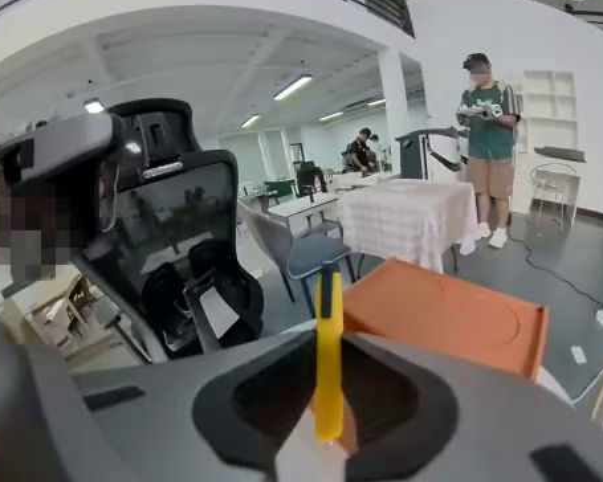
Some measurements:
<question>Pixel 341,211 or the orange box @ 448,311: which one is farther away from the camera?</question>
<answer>Pixel 341,211.</answer>
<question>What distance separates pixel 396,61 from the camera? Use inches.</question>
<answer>Around 85.6in.</answer>
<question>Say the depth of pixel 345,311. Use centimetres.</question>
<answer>Around 26.5cm.</answer>
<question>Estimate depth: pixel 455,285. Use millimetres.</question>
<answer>Around 232mm.</answer>
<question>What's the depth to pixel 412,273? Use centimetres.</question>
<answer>Around 28.6cm.</answer>
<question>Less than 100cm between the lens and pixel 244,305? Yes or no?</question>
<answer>Yes.</answer>
